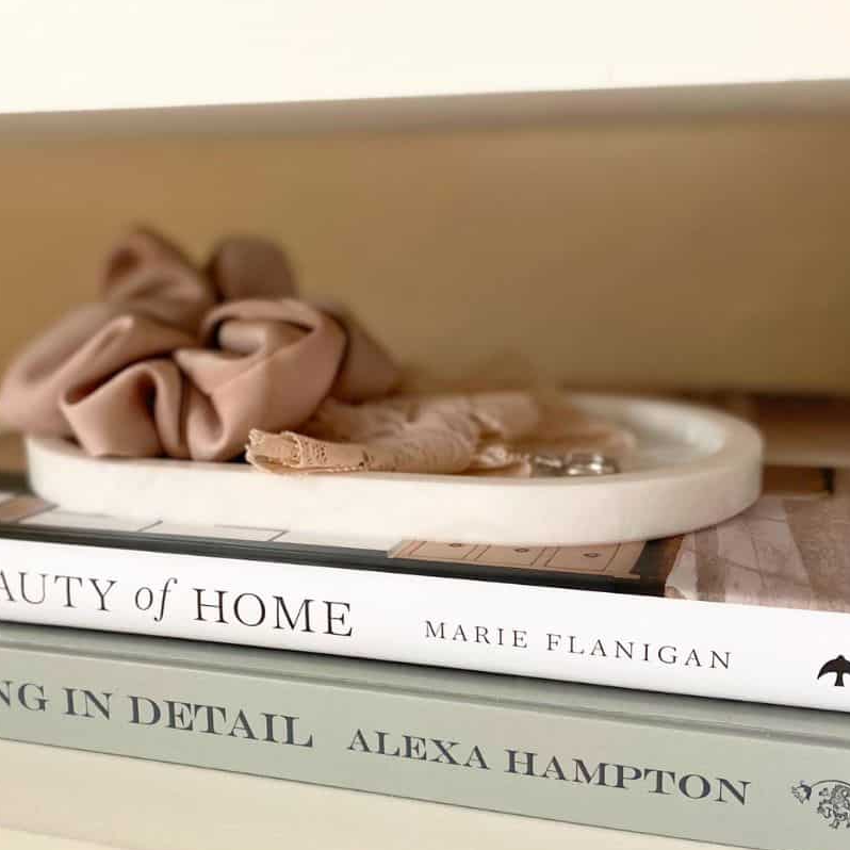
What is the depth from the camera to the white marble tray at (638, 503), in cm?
40.5
